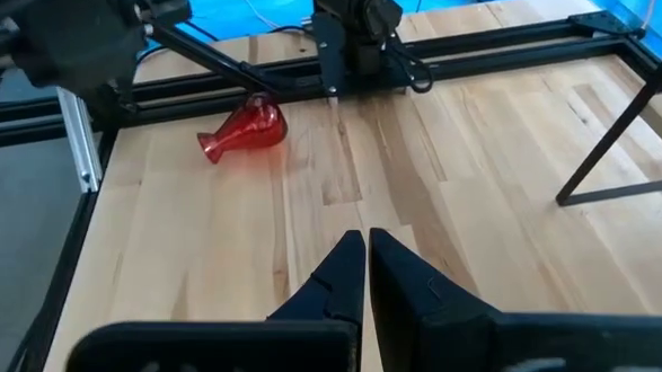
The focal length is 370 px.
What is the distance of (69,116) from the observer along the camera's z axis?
1.432 feet

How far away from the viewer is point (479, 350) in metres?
0.040

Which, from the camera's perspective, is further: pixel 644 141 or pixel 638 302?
pixel 644 141

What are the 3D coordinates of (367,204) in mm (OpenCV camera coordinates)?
(40, 21, 407)

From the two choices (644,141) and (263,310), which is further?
(644,141)

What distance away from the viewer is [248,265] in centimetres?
37.5

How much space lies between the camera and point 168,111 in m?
0.511

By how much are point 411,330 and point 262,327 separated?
3.6cm

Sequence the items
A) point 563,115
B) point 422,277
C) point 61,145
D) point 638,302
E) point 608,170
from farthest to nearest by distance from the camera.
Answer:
point 61,145, point 563,115, point 608,170, point 638,302, point 422,277

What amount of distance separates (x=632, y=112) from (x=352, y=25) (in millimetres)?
304

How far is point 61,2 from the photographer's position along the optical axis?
0.233 metres

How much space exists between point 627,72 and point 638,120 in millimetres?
97

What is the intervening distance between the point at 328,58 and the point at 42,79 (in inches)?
14.10

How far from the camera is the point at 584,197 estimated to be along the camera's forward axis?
38.9 cm

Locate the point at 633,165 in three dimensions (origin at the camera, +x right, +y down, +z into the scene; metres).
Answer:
(0.342, -0.024, 0.410)

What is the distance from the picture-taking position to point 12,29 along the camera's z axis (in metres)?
0.244

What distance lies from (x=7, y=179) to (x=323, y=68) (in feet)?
1.477

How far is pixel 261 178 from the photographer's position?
44.1 cm

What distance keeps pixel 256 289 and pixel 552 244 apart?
29.7 centimetres

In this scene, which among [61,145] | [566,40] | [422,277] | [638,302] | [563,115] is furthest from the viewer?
[566,40]

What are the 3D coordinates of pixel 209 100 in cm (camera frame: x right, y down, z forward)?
(-17.2, -12.0, 51.1)

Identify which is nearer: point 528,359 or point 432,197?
point 528,359

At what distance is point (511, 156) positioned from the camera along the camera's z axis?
0.432 meters
